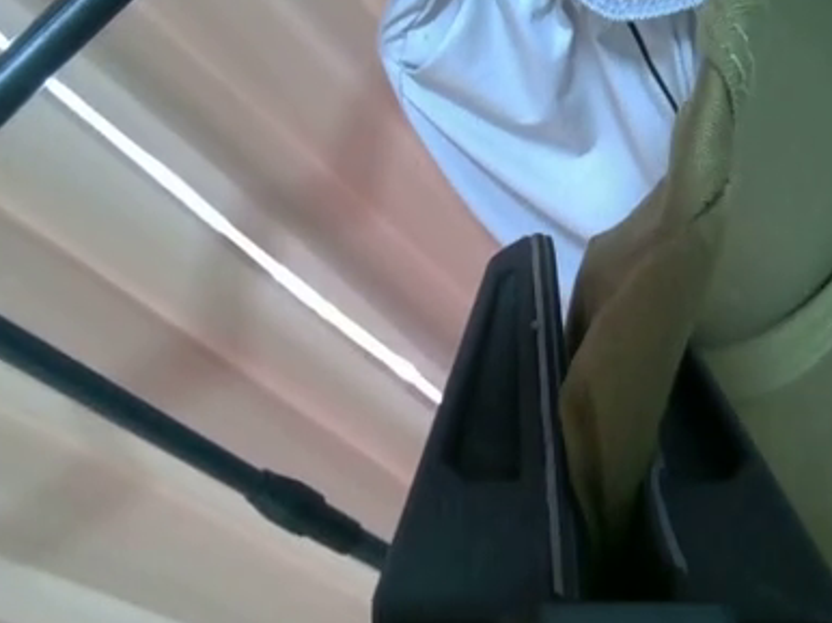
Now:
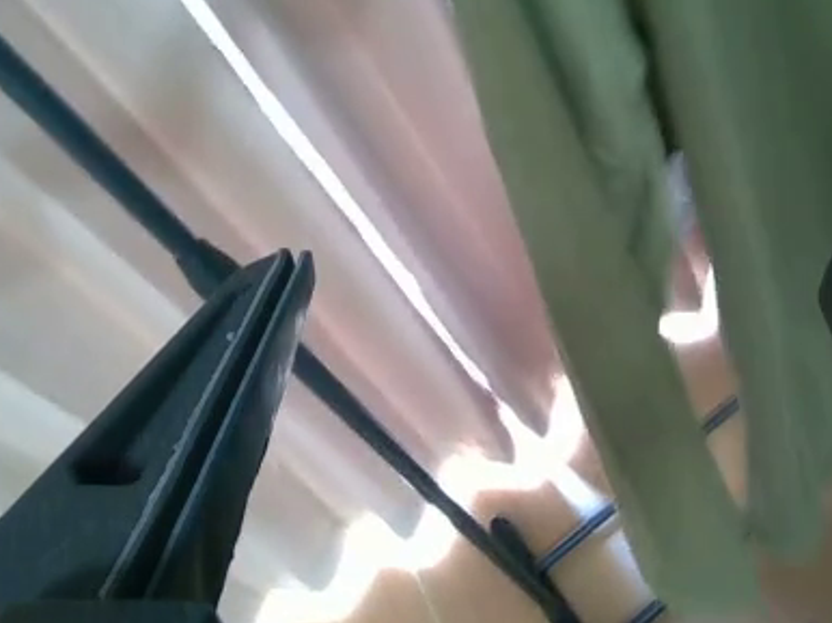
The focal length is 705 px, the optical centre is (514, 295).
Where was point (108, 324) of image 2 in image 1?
[203, 526]
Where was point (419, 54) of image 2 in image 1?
[434, 210]
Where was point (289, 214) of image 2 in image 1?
[347, 384]
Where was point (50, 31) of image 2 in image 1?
[104, 282]
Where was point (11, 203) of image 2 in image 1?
[97, 440]
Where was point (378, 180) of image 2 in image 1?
[422, 333]
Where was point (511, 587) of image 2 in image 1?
out of view
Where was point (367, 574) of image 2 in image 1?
out of view
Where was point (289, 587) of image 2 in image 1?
out of view
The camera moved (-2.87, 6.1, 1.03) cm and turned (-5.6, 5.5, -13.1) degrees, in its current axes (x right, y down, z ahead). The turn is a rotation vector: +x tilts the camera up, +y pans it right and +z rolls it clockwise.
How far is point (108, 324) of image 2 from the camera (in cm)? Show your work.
Same point in image 1: (203, 526)
Lens distortion: small
With the camera's turn undone = (203, 526) rotated by (5.6, -5.5, 13.1) degrees = (88, 377)
Parallax in y = 377 − 324 = 53 px
Pixels from centre = 377 − 295 = 82 px
Depth = (focal length × move down − pixels from centre × move ahead) ÷ parallax = (705 × 6.1 − 82 × 1.03) ÷ 53 = (4300.5 − 84.46) ÷ 53 = 4216.04 ÷ 53 = 79.5 cm
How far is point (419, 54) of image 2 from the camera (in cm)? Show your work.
Same point in image 1: (434, 210)
Lens distortion: small
With the camera's turn undone = (434, 210) rotated by (5.6, -5.5, 13.1) degrees = (393, 113)
Parallax in y = 113 − 54 = 59 px
Pixels from centre = 113 − 295 = -182 px
Depth = (focal length × move down − pixels from centre × move ahead) ÷ parallax = (705 × 6.1 − (-182) × 1.03) ÷ 59 = (4300.5 − (-187.46)) ÷ 59 = 4487.96 ÷ 59 = 76.1 cm
